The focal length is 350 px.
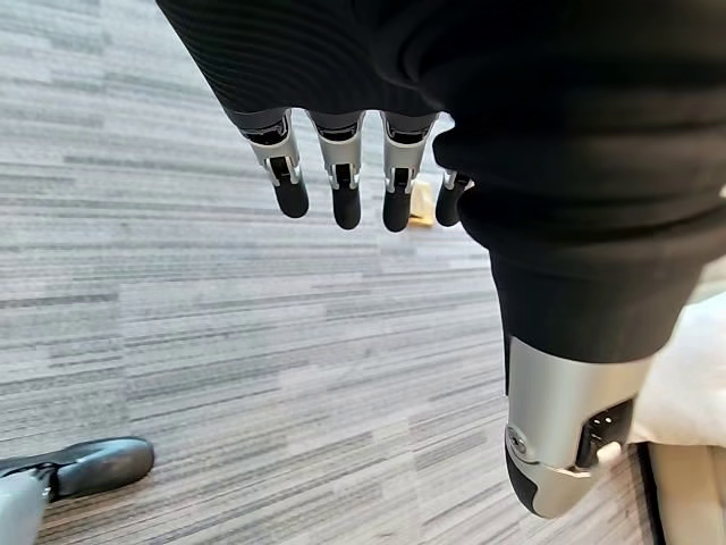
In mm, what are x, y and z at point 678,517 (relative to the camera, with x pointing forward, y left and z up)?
(995, -872, -641)

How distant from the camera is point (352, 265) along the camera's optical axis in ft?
2.311

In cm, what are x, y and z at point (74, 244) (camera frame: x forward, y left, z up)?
(49.0, 41.3, 6.6)

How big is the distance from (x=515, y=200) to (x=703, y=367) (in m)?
1.102

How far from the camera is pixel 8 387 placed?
1.414 feet

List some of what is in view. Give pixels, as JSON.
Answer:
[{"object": "floor plate", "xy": [423, 211]}]

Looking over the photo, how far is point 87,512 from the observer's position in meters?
0.451

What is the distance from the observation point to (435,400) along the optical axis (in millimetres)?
757

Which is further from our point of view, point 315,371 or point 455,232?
point 455,232

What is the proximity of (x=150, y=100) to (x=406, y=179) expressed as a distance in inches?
24.01

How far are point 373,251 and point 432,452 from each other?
434 mm

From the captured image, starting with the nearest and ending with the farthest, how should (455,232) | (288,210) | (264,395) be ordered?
(288,210), (264,395), (455,232)

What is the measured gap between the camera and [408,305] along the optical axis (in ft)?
2.493

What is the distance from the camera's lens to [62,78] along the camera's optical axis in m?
0.518

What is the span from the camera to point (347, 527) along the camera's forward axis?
2.033 feet

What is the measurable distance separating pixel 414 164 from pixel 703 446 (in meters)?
1.259

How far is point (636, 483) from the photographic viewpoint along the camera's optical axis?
3.556 feet

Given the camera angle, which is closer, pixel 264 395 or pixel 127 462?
pixel 127 462
